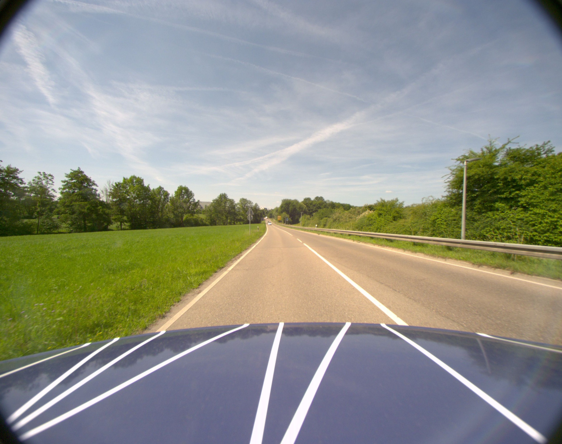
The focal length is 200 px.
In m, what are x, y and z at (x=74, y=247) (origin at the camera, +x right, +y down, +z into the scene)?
(-13.20, 1.49, 12.55)

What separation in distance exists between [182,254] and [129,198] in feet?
214

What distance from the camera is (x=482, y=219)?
10860 millimetres

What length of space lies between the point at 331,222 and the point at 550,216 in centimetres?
2735

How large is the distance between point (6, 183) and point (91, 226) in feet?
51.9

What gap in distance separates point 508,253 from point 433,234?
30.1 ft

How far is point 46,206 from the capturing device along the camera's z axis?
1674 inches

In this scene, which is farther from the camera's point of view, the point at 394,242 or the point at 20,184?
the point at 20,184

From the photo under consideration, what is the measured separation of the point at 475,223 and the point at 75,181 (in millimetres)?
73501

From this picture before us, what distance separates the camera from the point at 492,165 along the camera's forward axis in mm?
10057

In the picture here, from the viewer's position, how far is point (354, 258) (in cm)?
862

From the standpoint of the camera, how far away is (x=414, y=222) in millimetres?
16475

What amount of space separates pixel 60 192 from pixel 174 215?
33.3 metres

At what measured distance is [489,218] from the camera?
10.5 meters

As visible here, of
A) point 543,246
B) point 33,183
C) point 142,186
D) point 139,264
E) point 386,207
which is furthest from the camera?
point 142,186

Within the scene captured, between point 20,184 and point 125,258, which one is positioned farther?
point 20,184

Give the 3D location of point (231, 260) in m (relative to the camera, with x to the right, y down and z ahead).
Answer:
(-2.22, 1.58, 8.71)

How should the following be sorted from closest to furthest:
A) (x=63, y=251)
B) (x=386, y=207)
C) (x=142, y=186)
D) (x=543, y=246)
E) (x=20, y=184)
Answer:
(x=543, y=246)
(x=63, y=251)
(x=386, y=207)
(x=20, y=184)
(x=142, y=186)

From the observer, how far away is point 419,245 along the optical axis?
9.88m

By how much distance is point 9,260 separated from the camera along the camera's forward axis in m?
8.61

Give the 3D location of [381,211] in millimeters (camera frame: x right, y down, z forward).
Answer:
(10438, -1350, 20840)

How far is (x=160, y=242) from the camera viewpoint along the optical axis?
1453 centimetres

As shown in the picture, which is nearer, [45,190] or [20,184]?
[20,184]
